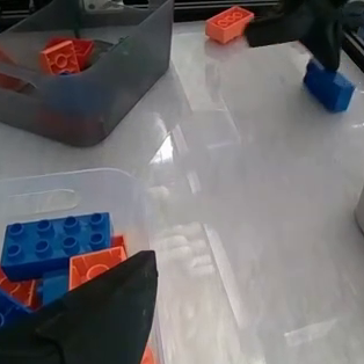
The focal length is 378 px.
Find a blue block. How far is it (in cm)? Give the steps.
Position in the image: (329, 87)
Edges: (315, 98), (340, 73)
Span in pixels = sqrt((340 - 315)^2 + (98 - 73)^2) = 35 px
Real span: about 3.9 cm
Distance = focal length * real span / span in pixels = 378 * 3.9 / 35 = 42.1 cm
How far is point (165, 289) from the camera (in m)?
0.273
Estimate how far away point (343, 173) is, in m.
0.363
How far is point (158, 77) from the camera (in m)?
0.435
